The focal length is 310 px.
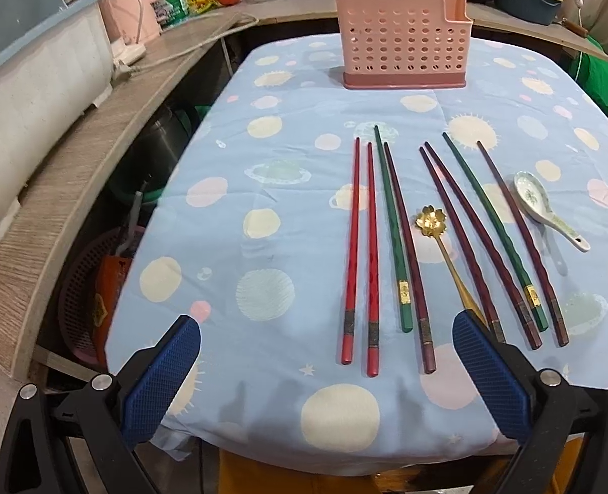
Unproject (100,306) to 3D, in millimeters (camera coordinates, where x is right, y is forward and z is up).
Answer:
(-318, 402, -98)

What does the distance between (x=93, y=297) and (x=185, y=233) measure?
281 millimetres

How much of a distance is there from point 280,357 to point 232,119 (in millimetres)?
321

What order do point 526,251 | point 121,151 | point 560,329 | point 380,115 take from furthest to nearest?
point 380,115 → point 121,151 → point 526,251 → point 560,329

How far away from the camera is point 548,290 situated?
7.61 inches

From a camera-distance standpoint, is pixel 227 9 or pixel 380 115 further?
pixel 227 9

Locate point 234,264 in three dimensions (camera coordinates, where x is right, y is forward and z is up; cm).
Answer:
(-6.0, 26.2, -1.6)

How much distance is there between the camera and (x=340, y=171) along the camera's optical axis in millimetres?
304

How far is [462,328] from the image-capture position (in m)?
0.10

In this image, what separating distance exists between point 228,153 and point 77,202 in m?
0.18

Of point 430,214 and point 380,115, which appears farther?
point 380,115

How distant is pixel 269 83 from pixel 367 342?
409 millimetres

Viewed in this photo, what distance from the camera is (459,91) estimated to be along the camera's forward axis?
0.35 meters

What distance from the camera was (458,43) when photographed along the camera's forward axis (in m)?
0.31

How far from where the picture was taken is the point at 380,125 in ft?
1.10

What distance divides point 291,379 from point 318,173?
7.76 inches

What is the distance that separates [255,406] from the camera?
0.642ft

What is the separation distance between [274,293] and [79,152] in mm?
309

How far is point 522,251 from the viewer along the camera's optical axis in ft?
0.73

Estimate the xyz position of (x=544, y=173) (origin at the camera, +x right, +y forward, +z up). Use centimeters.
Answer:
(26.5, 26.0, 7.6)

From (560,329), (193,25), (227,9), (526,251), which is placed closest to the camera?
(560,329)

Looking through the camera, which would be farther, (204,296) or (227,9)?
(227,9)

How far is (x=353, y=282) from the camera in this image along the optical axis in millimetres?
235
